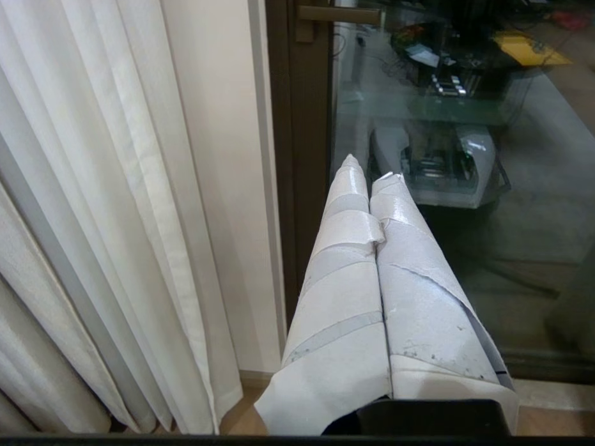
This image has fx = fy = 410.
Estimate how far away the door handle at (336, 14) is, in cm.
57.6
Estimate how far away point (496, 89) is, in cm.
70.2
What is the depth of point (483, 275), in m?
1.024
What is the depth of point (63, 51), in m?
0.445
